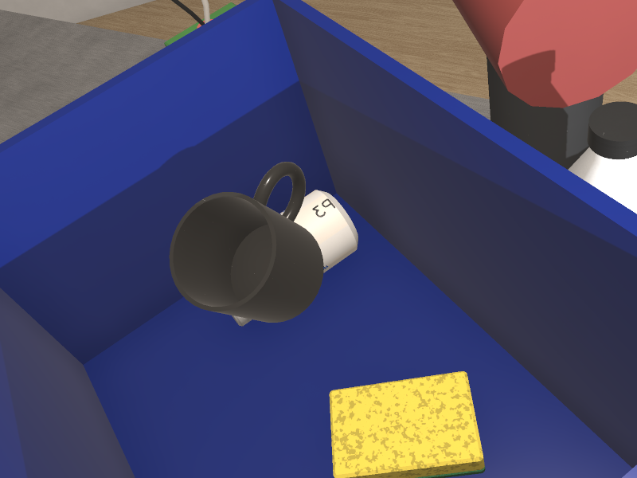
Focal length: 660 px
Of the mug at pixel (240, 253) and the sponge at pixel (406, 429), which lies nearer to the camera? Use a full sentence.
Of the sponge at pixel (406, 429) and the mug at pixel (240, 253), the one nearer the lens is the sponge.
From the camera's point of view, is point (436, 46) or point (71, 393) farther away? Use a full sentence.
Comparing point (71, 393) with point (436, 46), the object at greater depth is point (436, 46).
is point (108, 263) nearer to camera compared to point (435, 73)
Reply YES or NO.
YES
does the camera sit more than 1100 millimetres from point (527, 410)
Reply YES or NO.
NO
